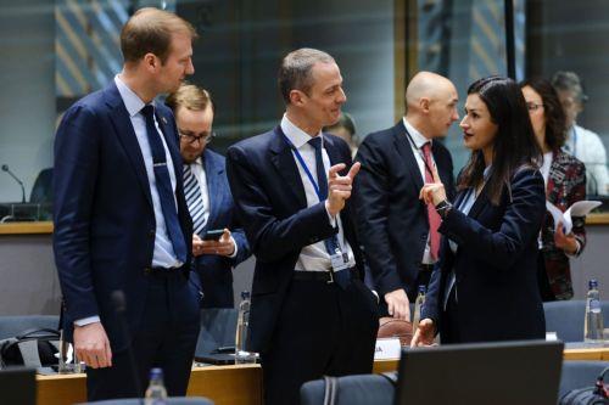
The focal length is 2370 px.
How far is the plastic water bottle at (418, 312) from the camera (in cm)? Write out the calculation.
Edge pixels: (425, 285), (413, 332)
Real size across the view ≈ 18.2 cm
Size in pixels = sqrt((425 - 413)^2 + (332 - 285)^2) = 49 px
Distance from the camera = focal length * real size / size in pixels = 2370 * 18.2 / 49 = 880.3 cm
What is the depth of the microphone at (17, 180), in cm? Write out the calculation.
Edge pixels: (2, 164), (26, 202)
Real size across the view ≈ 24.5 cm
Size in pixels = sqrt((26 - 2)^2 + (202 - 164)^2) = 45 px
Distance from the camera = focal length * real size / size in pixels = 2370 * 24.5 / 45 = 1290.3 cm
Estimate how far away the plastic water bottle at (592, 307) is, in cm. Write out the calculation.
Edge pixels: (593, 279), (593, 342)
Real size across the view ≈ 24.7 cm
Size in pixels = 342 - 279 = 63 px
Distance from the camera = focal length * real size / size in pixels = 2370 * 24.7 / 63 = 929.2 cm
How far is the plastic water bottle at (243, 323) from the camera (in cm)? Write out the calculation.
Edge pixels: (242, 292), (242, 363)
Real size across the view ≈ 26.4 cm
Size in pixels = 363 - 292 = 71 px
Distance from the camera = focal length * real size / size in pixels = 2370 * 26.4 / 71 = 881.2 cm
